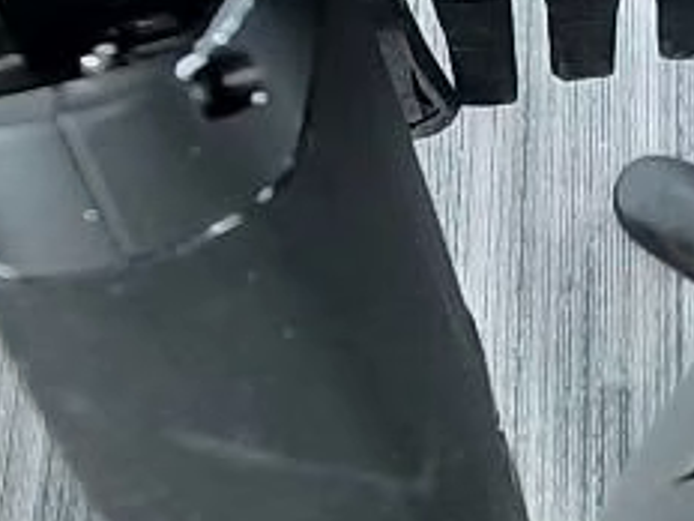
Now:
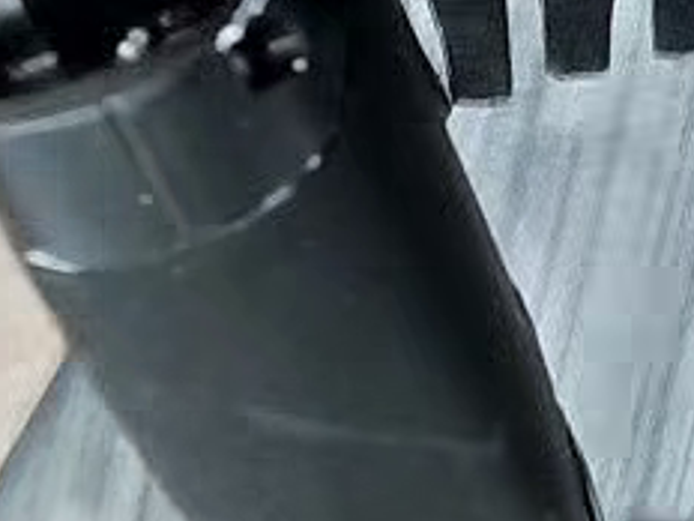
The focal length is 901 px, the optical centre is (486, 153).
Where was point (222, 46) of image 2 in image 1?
moved
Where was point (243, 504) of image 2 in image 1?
on the gripper
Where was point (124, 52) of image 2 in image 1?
moved
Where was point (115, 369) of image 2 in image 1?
on the gripper
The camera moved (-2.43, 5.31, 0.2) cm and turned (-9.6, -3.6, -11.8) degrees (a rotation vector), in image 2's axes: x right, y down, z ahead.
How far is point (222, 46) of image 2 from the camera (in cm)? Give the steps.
Match in image 1: it moved, so can't triangulate
Depth ≈ 5.0 cm
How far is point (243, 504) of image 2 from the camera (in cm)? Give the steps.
Match in image 1: it moves with the camera, so can't triangulate
Depth ≈ 7.1 cm
